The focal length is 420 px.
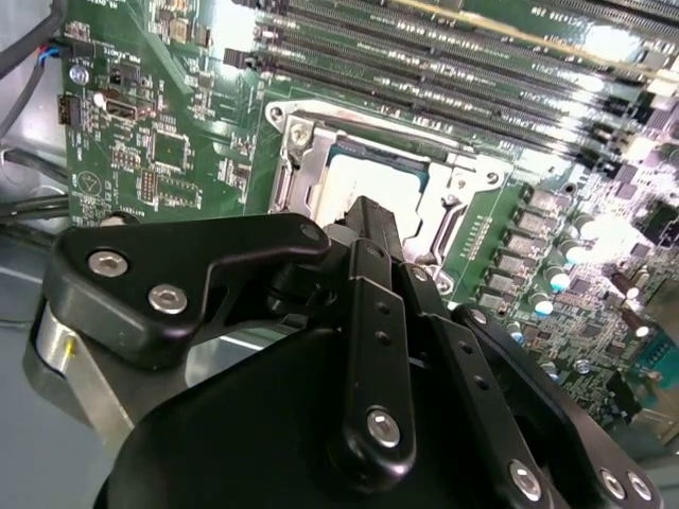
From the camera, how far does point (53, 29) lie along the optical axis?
155 mm

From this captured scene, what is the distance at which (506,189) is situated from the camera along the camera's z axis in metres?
0.177

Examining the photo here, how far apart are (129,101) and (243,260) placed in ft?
0.409

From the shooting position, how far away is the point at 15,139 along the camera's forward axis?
215 mm

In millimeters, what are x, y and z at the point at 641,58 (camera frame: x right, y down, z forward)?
(109, -69, 149)

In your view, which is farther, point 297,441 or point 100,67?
point 100,67

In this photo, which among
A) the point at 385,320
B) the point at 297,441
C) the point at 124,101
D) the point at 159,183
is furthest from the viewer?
the point at 159,183

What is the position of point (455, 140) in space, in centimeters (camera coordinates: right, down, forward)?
(4.8, -4.5, 17.0)

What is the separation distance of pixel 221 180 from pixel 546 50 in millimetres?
142

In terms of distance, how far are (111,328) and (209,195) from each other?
0.454 feet

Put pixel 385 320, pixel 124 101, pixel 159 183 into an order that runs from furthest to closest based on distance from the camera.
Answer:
pixel 159 183 → pixel 124 101 → pixel 385 320

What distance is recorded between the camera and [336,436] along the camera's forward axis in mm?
61

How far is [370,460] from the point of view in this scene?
5.7 centimetres

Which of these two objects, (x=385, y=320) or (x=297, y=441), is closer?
(x=297, y=441)

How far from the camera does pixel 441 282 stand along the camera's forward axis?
200mm

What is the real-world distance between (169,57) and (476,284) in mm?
168

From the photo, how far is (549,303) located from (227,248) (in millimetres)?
157

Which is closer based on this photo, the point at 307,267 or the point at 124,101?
the point at 307,267

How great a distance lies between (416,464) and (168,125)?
17.2 centimetres

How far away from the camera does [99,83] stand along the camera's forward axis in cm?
18.1

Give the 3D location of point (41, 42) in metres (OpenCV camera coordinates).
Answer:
(-0.110, -0.078, 0.154)

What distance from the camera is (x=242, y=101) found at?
0.577ft

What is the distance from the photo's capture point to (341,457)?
6.0cm
